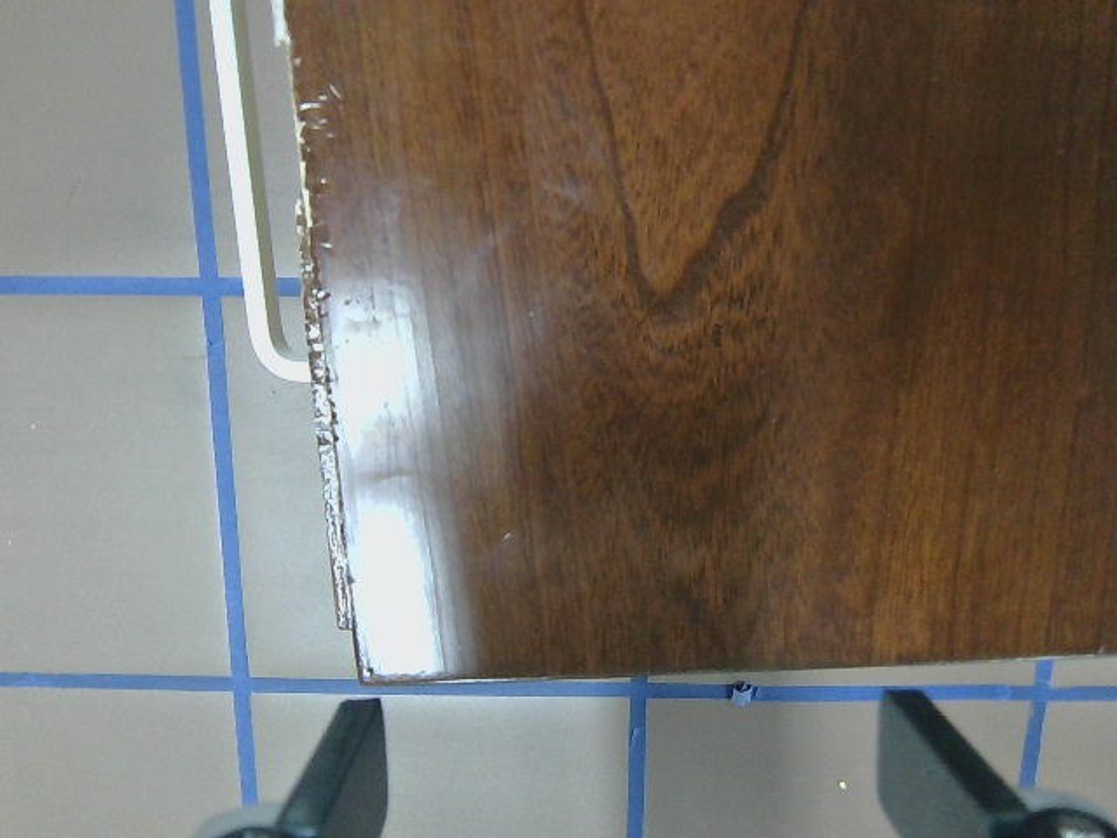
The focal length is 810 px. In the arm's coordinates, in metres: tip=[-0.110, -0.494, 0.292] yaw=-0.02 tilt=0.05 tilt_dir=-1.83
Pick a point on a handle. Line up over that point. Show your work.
Handle: at (269, 330)
Going straight down, the gripper lands at: (608, 564)
Gap right in the picture ~ -0.118 m
Gap up in the picture ~ 0.072 m
Picture right, in the arm's axes = (cos(yaw), sin(yaw)) = (cos(-0.02), sin(-0.02)) = (1.000, -0.020)
Picture up, in the arm's axes = (-sin(yaw), cos(yaw)) = (0.020, 1.000)
Move = gap right * picture right + gap up * picture up = -0.118 * (1.000, -0.020) + 0.072 * (0.020, 1.000) = (-0.117, 0.074) m
Target = tip + move = (-0.110, -0.494) + (-0.117, 0.074) = (-0.227, -0.420) m
Distance to move = sqrt((-0.117)**2 + 0.074**2) = 0.138 m
Lined up to begin with (within 0.02 m)? 0.138 >= 0.02, so no
